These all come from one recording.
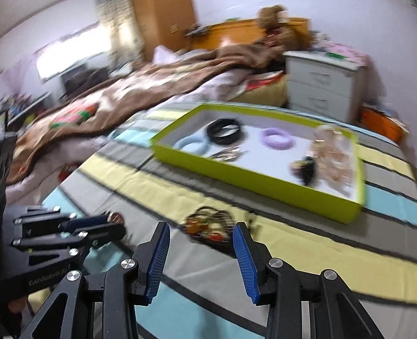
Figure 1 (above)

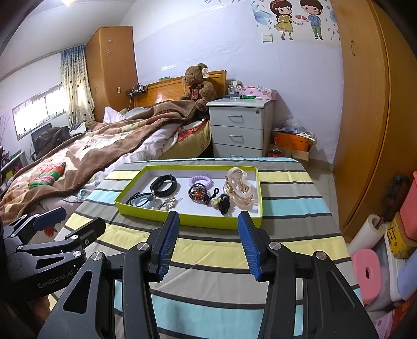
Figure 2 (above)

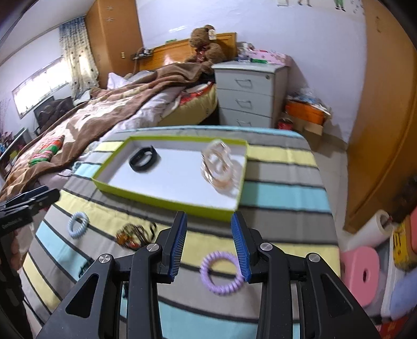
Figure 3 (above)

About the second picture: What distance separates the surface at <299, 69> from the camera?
95.2 cm.
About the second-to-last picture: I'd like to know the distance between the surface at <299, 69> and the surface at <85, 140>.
207.4 cm.
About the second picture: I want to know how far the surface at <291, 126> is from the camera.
114.3 cm.
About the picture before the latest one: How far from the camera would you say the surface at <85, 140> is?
124.7 cm.
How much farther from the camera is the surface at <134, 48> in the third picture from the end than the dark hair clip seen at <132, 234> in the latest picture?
194.2 cm.
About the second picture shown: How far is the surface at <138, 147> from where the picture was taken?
79.7 cm.
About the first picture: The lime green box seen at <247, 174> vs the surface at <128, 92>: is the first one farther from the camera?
No.
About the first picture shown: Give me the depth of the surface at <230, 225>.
17.3 cm.
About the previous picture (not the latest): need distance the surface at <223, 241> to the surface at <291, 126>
123.3 cm.
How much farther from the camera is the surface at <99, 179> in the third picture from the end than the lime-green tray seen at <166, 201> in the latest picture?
5.3 cm.
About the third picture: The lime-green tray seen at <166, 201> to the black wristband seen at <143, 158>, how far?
16.2 cm.
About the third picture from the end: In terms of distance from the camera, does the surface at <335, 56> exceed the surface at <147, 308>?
Yes.
